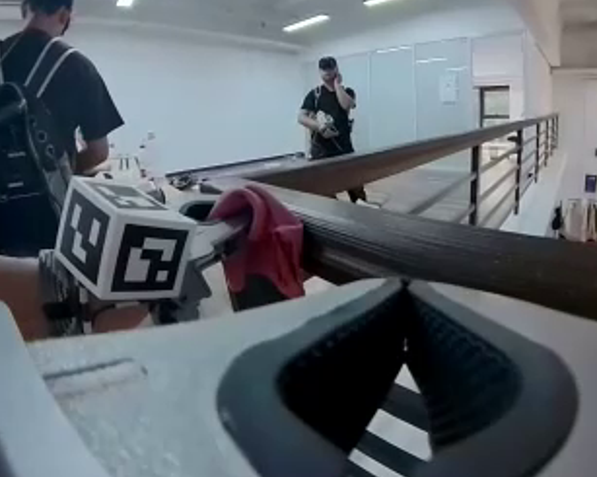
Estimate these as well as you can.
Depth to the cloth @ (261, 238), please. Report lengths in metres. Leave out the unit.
0.35
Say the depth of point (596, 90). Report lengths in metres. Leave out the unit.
3.66
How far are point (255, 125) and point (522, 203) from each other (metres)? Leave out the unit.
5.64
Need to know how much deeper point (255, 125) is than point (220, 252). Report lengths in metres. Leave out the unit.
6.15
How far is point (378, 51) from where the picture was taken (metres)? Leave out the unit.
4.71
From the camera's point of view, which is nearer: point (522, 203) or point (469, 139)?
point (469, 139)
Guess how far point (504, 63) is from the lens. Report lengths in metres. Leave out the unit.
3.53
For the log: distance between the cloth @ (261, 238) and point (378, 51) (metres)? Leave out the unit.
5.77
